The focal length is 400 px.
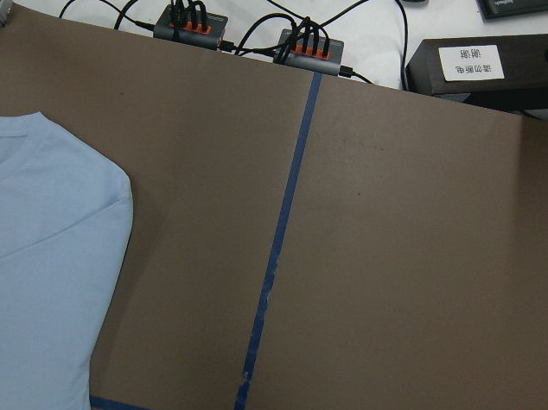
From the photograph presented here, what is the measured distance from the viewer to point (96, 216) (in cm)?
43.1

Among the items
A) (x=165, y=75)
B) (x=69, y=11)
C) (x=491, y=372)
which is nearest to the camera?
(x=491, y=372)

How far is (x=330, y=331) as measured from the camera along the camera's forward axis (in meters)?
0.411

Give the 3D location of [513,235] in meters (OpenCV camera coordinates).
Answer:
(0.264, 0.033, 0.439)

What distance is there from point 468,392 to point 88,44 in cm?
57.1

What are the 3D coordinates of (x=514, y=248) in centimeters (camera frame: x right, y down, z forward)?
(26.3, 4.7, 43.6)

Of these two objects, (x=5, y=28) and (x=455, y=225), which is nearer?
(x=455, y=225)

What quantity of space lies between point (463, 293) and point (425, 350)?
0.073 meters

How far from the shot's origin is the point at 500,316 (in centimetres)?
42.0

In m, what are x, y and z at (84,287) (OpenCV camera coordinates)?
(-0.196, 0.086, 0.414)

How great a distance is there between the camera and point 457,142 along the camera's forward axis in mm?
461

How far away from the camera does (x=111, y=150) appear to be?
0.450 m

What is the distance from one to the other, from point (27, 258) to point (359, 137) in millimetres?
383

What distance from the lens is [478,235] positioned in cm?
43.8

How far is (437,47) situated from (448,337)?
0.365m

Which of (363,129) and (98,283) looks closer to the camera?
(98,283)

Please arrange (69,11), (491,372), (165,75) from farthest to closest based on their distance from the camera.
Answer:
(69,11) → (165,75) → (491,372)

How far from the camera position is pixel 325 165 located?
0.451 m

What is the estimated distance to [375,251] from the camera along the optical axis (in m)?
0.431

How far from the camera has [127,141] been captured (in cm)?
45.2

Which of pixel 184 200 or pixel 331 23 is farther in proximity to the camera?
pixel 331 23

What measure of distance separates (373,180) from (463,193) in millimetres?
102

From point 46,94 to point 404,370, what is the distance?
1.633 feet
